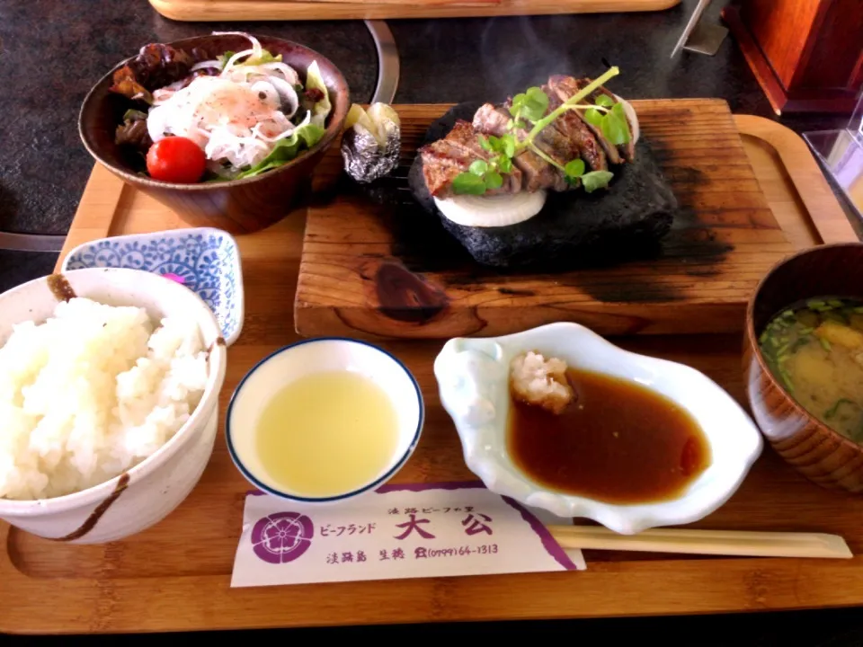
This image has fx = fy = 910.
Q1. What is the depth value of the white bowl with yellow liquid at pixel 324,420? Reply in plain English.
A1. It's 38.0 centimetres away.

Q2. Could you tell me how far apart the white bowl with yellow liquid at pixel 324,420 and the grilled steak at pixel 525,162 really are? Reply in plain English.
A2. I'd say 14.9 centimetres.

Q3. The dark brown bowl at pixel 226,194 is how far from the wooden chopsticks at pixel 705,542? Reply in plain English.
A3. 25.8 centimetres or so.

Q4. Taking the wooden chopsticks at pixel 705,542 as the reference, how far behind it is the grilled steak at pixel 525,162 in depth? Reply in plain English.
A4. Approximately 6.1 centimetres.

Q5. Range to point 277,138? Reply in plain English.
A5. The depth is 44.6 centimetres.

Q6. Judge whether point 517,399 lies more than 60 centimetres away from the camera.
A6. no

